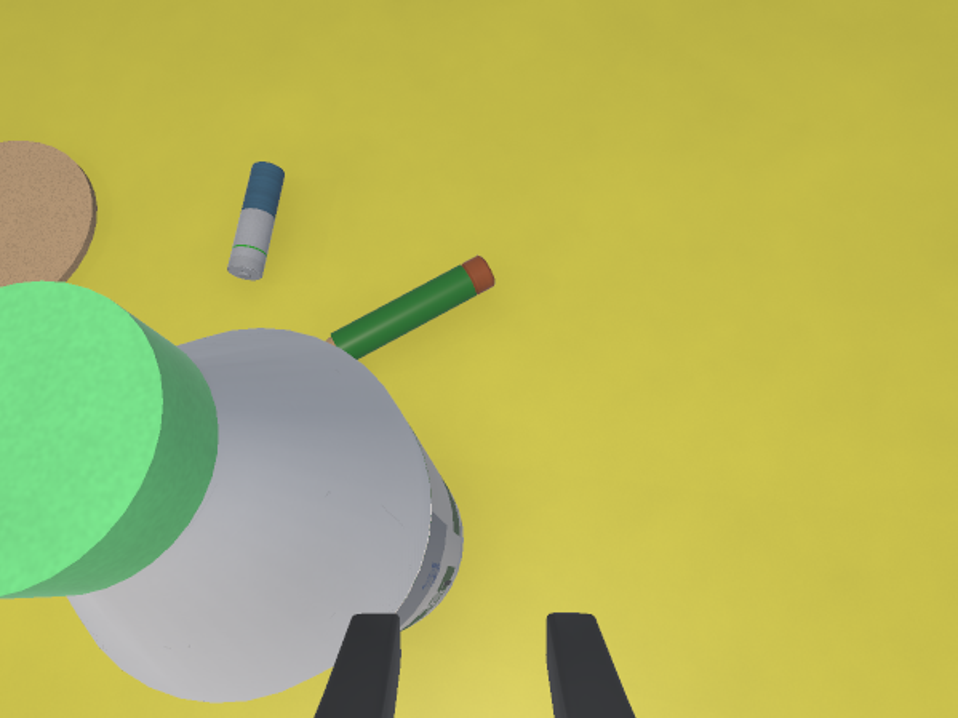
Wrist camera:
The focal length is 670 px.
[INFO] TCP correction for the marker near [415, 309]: left 0.021 m, up 0.007 m
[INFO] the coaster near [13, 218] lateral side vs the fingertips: left
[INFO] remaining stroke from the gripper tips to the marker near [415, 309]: 0.174 m
